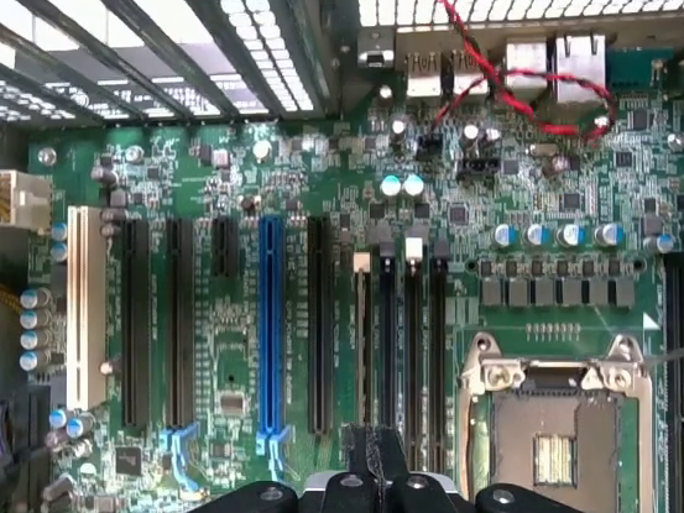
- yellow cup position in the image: No yellow cup visible
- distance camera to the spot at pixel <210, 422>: 8.3 inches
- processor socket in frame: Yep
